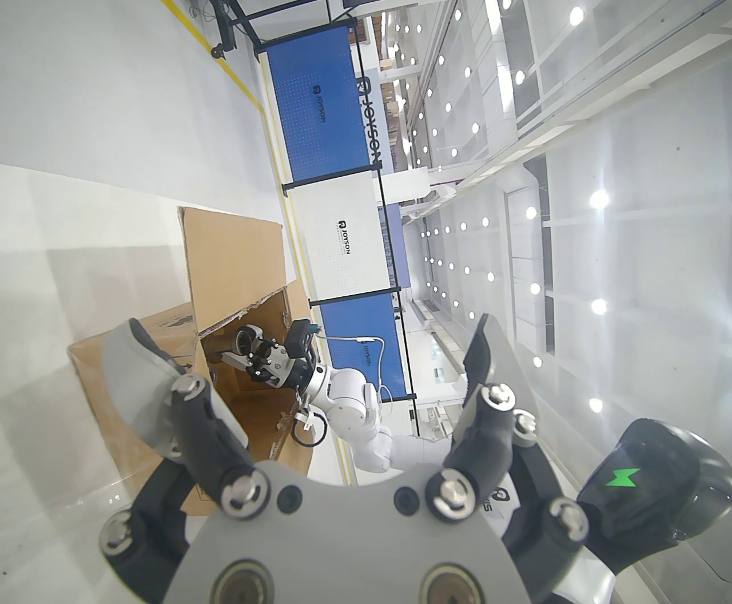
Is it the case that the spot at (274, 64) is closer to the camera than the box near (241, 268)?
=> no
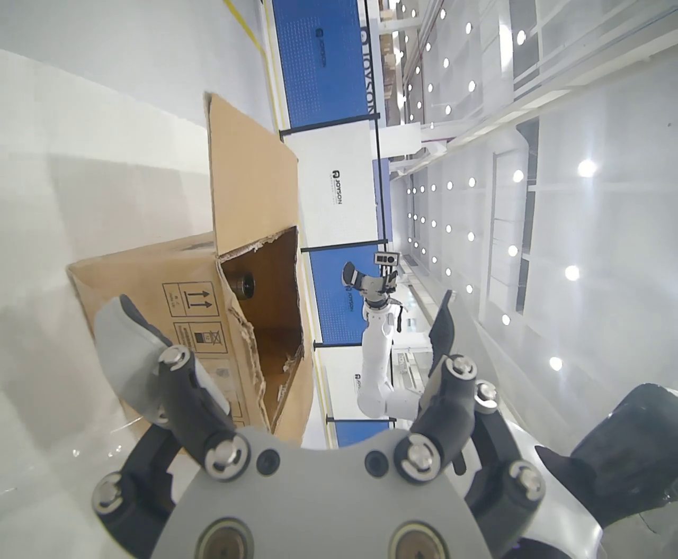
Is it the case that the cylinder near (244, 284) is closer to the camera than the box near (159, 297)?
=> no
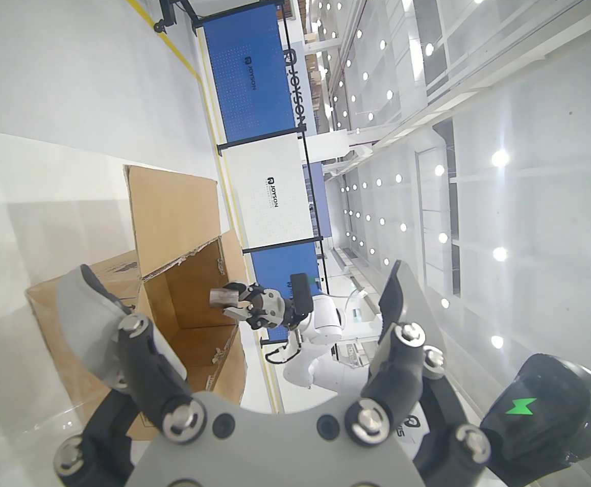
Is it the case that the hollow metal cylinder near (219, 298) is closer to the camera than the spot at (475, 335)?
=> yes
